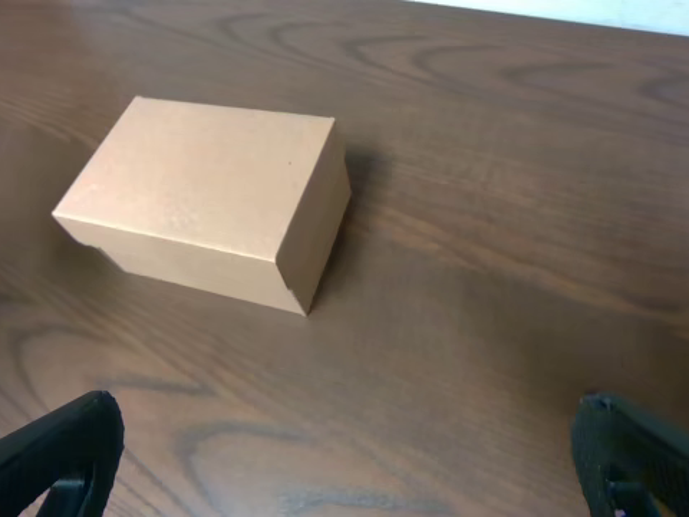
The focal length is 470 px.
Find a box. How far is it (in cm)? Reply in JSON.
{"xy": [207, 198], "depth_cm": 34.1}
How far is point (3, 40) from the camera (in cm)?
70.3
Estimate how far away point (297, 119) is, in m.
0.369
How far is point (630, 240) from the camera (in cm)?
38.4
